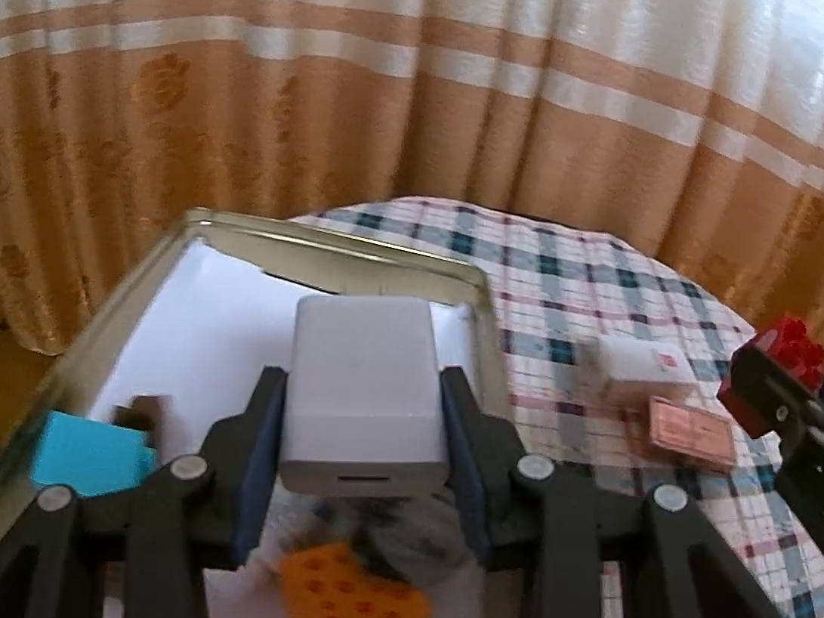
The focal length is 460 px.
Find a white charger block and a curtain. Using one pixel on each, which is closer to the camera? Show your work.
White charger block: pixel (364, 390), depth ≈ 10.6 cm
Curtain: pixel (375, 12), depth ≈ 43.1 cm
Comparison: 10.6 < 43.1
Closer: white charger block
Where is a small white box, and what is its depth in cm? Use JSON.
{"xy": [640, 367], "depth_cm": 25.7}
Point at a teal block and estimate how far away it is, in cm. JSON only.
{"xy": [92, 454], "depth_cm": 13.1}
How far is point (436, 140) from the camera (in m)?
0.489
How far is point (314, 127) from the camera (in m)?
0.551
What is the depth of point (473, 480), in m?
0.077
